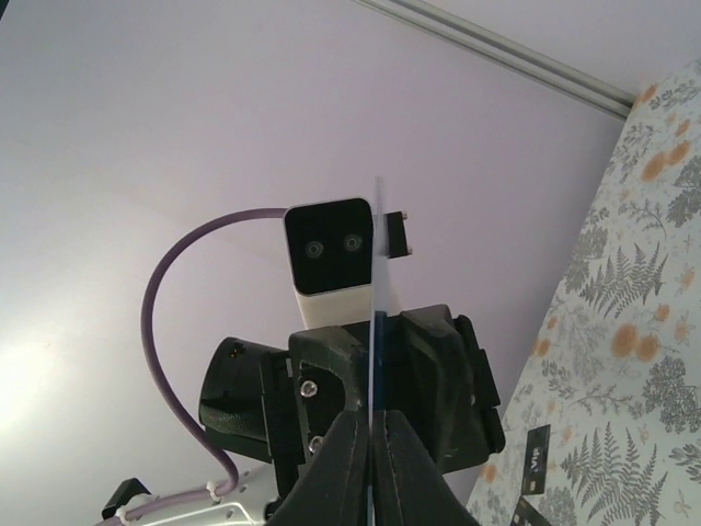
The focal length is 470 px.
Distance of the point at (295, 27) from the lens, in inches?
I'd say 28.9 in.

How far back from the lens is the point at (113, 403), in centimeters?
73.8 cm from the camera.

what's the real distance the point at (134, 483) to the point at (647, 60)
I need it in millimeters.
Just about 795 mm.

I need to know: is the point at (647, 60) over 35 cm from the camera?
Yes

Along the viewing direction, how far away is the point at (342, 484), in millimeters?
The point at (342, 484) sits about 63 mm away.

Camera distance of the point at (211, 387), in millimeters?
271 mm from the camera.

